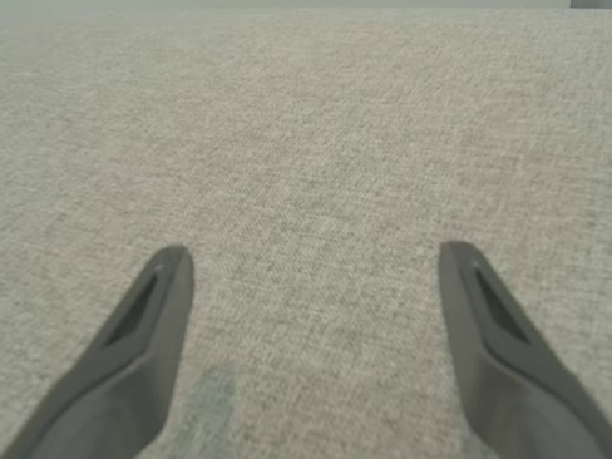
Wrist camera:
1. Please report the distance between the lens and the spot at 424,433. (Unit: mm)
103 mm
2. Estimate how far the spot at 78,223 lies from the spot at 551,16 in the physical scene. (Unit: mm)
186 mm
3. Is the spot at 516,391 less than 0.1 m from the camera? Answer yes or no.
yes
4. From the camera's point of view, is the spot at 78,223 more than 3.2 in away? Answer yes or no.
yes
